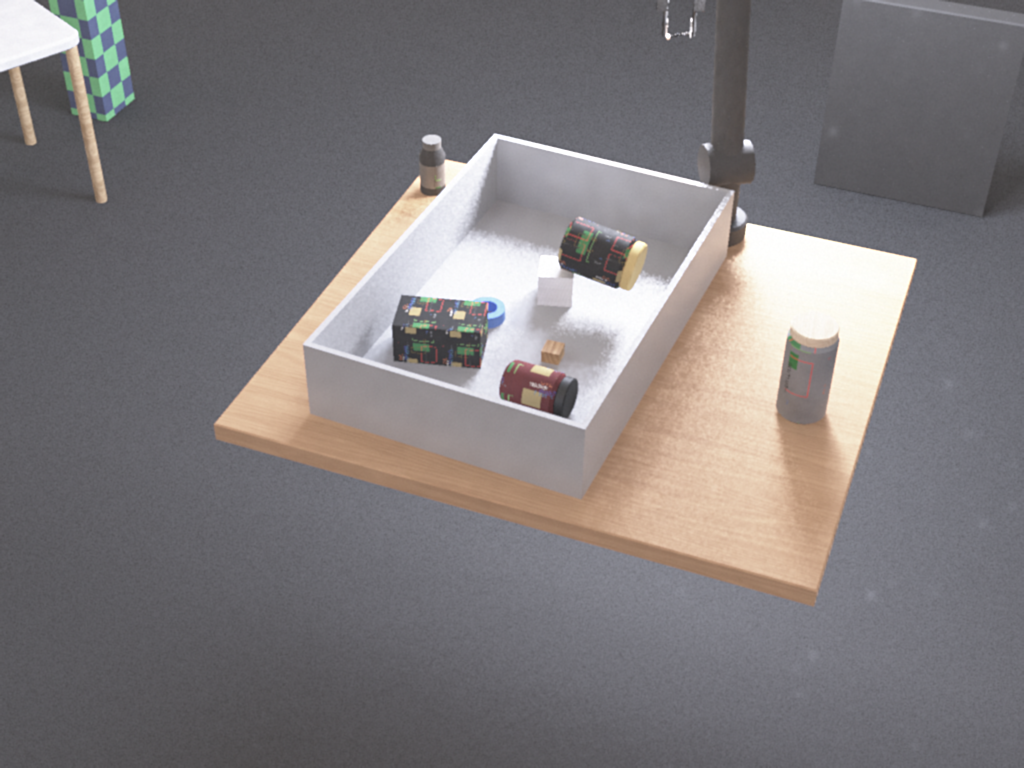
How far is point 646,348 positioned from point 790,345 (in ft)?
0.629

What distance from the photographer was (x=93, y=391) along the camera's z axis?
3162 millimetres

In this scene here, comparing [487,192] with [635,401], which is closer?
[635,401]

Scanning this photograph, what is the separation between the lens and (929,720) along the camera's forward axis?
8.226 feet

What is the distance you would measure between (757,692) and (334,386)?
104.7cm

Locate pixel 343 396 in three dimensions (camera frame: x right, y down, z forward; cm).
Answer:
(-22.4, 1.7, 194.7)

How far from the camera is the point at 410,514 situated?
9.452ft

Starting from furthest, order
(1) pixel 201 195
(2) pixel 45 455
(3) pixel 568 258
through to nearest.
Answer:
(1) pixel 201 195 > (2) pixel 45 455 > (3) pixel 568 258

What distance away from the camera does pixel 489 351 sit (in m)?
2.100

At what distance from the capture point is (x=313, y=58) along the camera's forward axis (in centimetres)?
435.0

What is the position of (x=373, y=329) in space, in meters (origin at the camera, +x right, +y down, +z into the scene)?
(-0.198, -0.078, 2.094)

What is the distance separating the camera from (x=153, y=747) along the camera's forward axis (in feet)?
8.046

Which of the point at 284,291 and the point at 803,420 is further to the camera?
the point at 284,291

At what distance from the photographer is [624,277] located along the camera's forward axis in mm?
2101

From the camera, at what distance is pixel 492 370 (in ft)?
6.780

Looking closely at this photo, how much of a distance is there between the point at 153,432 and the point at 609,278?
1328mm

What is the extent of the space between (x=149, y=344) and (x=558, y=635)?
1.232 m
